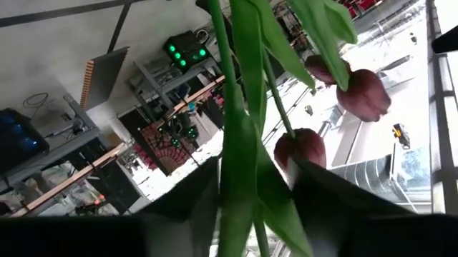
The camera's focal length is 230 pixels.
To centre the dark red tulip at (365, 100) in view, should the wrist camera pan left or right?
Right

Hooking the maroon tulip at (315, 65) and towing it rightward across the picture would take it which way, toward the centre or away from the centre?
Away from the centre

